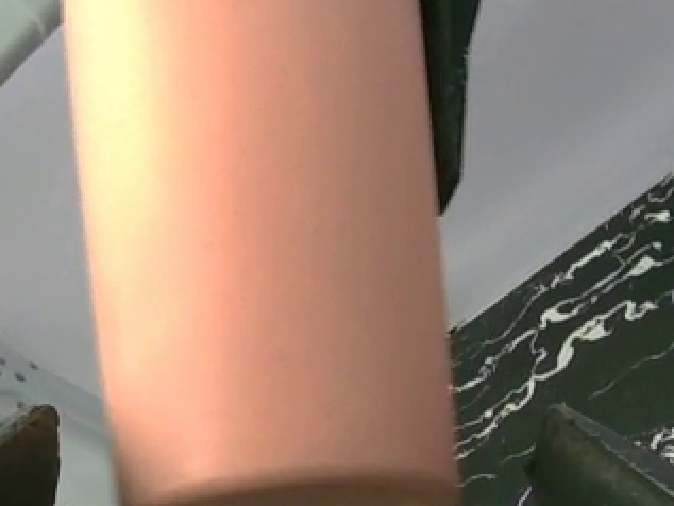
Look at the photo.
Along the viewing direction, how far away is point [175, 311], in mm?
Roughly 137 millimeters
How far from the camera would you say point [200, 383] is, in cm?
Roughly 13.0 centimeters
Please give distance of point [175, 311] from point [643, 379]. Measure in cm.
Roughly 48.0 centimeters
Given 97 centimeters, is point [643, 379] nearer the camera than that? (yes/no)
Yes
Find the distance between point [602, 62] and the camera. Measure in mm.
Roughly 695 millimeters
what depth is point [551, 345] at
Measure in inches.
Roughly 24.9 inches
